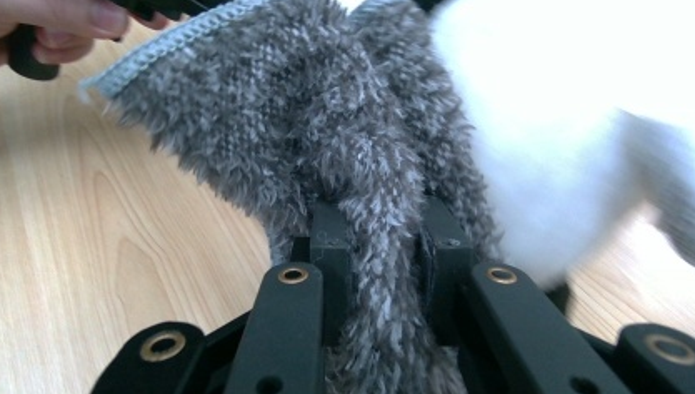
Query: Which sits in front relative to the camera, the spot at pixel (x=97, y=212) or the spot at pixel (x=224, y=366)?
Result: The spot at pixel (x=224, y=366).
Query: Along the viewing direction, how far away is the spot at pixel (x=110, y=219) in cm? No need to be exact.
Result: 22 centimeters.
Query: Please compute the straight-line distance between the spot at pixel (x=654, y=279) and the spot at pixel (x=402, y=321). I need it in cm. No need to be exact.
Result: 20 centimeters.
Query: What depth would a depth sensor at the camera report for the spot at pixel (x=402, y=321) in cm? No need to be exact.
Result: 8 centimeters.
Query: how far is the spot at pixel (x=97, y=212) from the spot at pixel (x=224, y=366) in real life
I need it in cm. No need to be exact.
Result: 20 centimeters.
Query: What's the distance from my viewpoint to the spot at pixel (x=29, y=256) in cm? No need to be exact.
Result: 20 centimeters.
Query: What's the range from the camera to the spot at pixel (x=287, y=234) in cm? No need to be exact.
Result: 10 centimeters.
